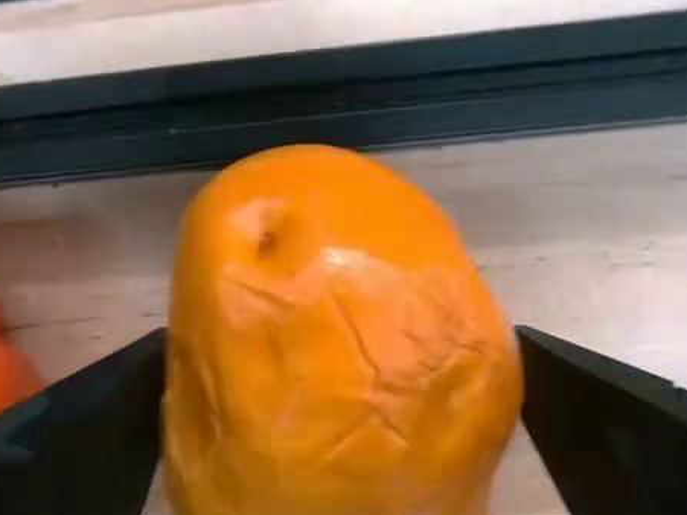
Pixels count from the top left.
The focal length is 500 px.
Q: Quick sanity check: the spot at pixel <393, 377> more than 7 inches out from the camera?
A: no
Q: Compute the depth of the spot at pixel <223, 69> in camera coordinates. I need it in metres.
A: 0.098 metres
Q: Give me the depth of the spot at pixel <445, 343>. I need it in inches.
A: 3.1 inches
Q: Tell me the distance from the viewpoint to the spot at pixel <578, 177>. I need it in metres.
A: 0.122 metres
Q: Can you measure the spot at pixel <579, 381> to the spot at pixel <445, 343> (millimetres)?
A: 26 millimetres
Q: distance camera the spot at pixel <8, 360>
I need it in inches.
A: 3.9 inches
